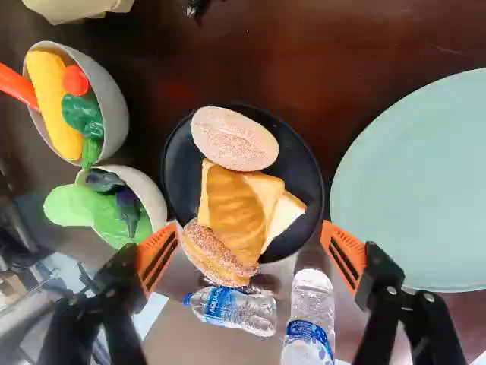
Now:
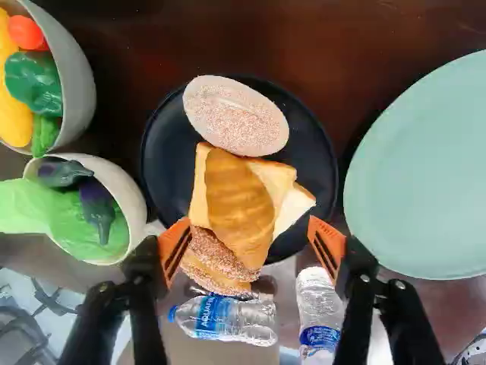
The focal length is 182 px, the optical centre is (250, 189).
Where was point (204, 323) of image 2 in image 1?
[212, 310]
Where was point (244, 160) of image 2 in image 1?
[238, 175]
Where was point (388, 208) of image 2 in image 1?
[374, 219]
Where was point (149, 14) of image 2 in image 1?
[166, 55]
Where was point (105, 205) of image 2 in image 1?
[133, 207]
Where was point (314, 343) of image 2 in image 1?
[294, 333]
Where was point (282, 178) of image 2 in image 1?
[271, 189]
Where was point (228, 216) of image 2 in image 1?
[223, 220]
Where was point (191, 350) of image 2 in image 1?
[206, 336]
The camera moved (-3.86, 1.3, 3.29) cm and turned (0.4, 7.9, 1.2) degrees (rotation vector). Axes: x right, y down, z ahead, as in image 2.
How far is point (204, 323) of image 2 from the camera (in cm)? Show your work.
In image 1: (212, 310)
Lens distortion: small
Corrected for the turn = (212, 310) rotated by (-0.4, -7.9, -1.2) degrees = (187, 318)
Shift in x = 187 - 204 = -17 px
Pixels from centre = 187 - 250 = -63 px
Depth = (focal length × move right - pixels from centre × move ahead) / shift = (182 × (-3.86) - (-63) × 3.29) / (-17) = (-702.52 - (-207.27)) / (-17) = -495.25 / (-17) = 29.1 cm
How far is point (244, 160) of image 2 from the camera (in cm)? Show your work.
In image 1: (238, 175)
Lens distortion: small
Corrected for the turn = (238, 175) rotated by (-0.4, -7.9, -1.2) degrees = (212, 177)
Shift in x = 212 - 244 = -32 px
Pixels from centre = 212 - 250 = -38 px
Depth = (focal length × move right - pixels from centre × move ahead) / shift = (182 × (-3.86) - (-38) × 3.29) / (-32) = (-702.52 - (-125.02)) / (-32) = -577.5 / (-32) = 18.0 cm
